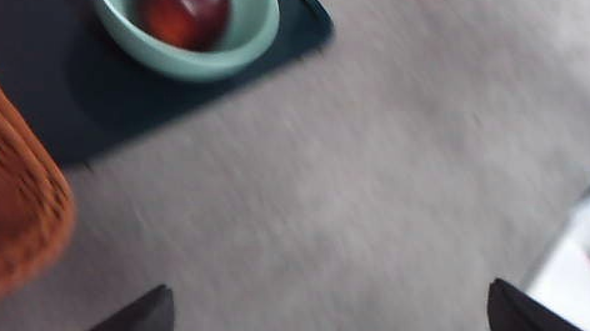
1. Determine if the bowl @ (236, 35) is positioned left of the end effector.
Yes
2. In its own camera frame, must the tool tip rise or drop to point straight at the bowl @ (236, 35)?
Up
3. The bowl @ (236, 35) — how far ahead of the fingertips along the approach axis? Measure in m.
0.312 m
